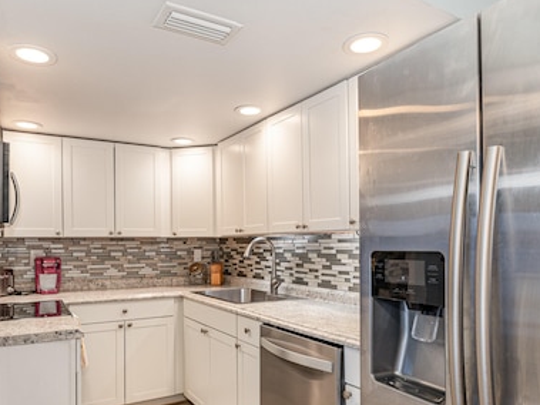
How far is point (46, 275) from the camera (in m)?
3.361
